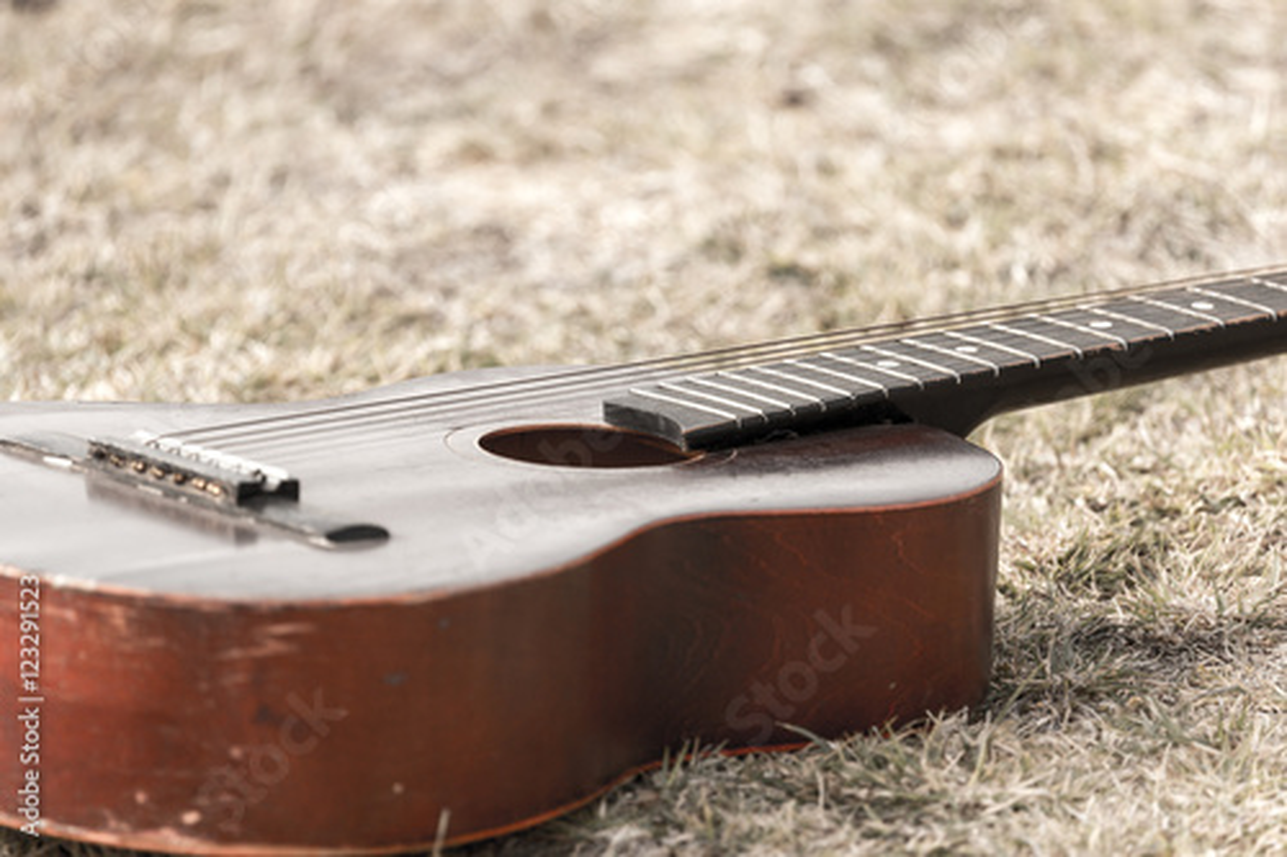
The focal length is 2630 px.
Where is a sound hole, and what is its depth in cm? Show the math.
Position in the image: (583, 446)
Edge pixels: (480, 441), (698, 454)
Span in the image = sqrt((698 - 480)^2 + (454 - 441)^2) = 218 px
Real span ≈ 8.5 cm
Distance = focal length * real span / span in the image = 2630 * 8.5 / 218 = 102.5 cm
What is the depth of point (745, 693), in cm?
93.3
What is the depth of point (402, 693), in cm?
84.6
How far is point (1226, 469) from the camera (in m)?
1.205
